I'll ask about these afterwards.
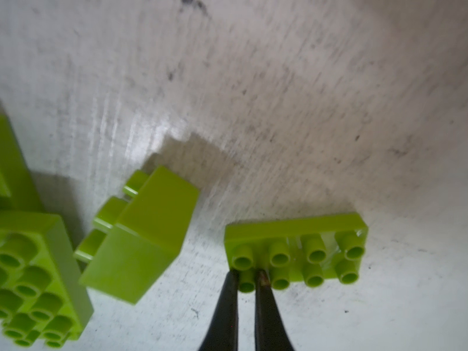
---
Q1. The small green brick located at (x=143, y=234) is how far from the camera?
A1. Approx. 6.1 cm.

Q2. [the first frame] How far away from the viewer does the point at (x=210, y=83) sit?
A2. Approx. 6.9 cm.

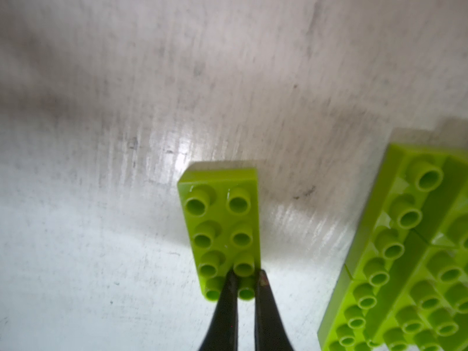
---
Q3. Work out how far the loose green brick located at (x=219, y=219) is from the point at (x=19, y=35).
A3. Approx. 9.1 cm.

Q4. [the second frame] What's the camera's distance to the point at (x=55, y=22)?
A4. Approx. 6.8 cm.

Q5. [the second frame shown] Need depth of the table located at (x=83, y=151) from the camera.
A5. Approx. 8.6 cm.

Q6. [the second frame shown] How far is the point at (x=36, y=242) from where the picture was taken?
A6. Approx. 10.7 cm.

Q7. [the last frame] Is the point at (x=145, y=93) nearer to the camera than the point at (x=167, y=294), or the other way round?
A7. The point at (x=145, y=93).

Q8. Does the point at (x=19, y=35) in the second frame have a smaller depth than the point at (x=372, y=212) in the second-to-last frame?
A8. Yes.

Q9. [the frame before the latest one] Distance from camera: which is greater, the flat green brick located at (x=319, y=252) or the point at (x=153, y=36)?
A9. The flat green brick located at (x=319, y=252).

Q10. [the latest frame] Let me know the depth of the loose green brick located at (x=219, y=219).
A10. Approx. 8.4 cm.

